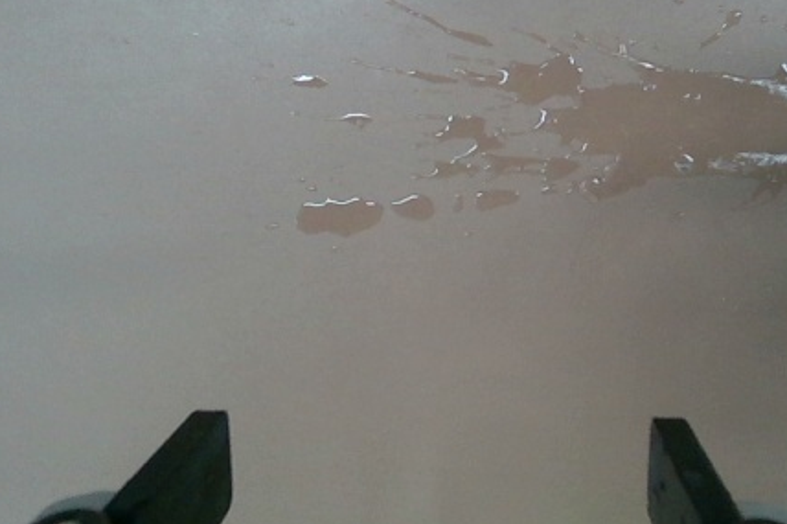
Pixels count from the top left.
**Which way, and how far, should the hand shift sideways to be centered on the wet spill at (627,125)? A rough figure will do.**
right 12 centimeters

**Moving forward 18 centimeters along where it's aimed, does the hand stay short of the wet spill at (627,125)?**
yes

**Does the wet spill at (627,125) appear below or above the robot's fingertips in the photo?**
above

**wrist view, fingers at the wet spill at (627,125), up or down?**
up

